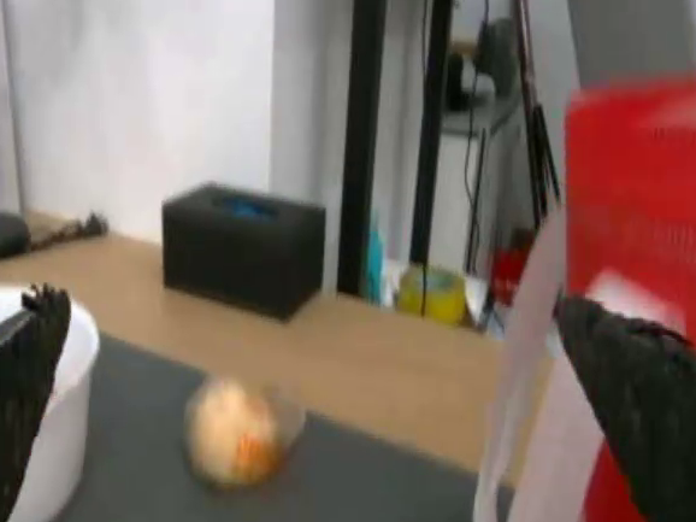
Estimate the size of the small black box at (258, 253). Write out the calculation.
True span ≈ 22.7 cm
Endpoints: (163, 233), (322, 267)
Apparent span = √((322 - 163)² + (267 - 233)²) = 163 px
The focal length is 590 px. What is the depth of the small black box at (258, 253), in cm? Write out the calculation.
Depth = focal length · true span / apparent span = 590 · 22.7 / 163 = 82.2 cm
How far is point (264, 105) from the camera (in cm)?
85.8
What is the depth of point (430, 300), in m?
1.058
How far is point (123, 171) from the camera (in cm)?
100.9
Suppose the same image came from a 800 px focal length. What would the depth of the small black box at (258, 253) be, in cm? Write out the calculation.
Depth = focal length · true span / apparent span = 800 · 22.7 / 163 = 111.4 cm
